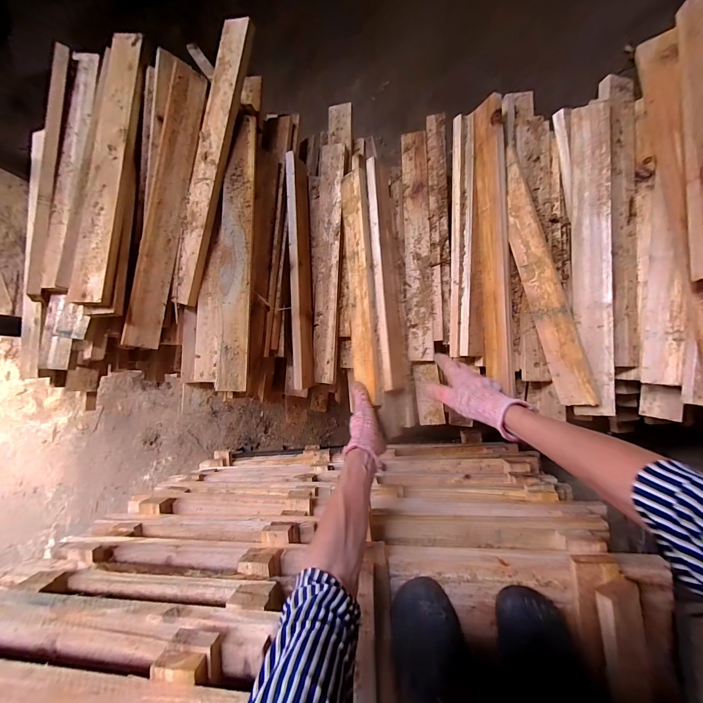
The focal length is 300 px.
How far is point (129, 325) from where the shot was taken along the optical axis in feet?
1.619

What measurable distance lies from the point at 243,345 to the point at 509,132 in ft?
2.179

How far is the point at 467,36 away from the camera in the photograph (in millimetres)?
1159

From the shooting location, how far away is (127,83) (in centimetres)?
51.3

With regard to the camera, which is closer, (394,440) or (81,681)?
(81,681)

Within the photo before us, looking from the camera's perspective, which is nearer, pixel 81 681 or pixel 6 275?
pixel 81 681

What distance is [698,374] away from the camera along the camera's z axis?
422 mm

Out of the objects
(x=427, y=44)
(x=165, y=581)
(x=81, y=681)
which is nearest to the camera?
(x=81, y=681)

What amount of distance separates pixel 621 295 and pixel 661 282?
5.4 cm

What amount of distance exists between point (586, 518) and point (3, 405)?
206.6 centimetres

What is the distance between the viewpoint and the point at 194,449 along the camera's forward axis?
3.949 feet

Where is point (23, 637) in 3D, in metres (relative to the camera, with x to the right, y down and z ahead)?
(-0.436, 0.380, 0.393)

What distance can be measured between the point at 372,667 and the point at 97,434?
138.1 centimetres

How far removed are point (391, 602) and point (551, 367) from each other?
463mm

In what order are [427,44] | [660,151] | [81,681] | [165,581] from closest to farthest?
1. [81,681]
2. [165,581]
3. [660,151]
4. [427,44]

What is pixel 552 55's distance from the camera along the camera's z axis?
3.596ft

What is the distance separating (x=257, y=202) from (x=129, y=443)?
1211mm

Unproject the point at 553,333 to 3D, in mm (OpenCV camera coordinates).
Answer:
(348, -31, 511)

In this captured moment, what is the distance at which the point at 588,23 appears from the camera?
101.2cm

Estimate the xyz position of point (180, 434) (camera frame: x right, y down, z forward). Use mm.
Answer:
(-698, 340, 1208)

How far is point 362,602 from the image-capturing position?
433 millimetres

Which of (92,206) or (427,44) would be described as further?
(427,44)

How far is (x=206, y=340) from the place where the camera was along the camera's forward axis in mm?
545
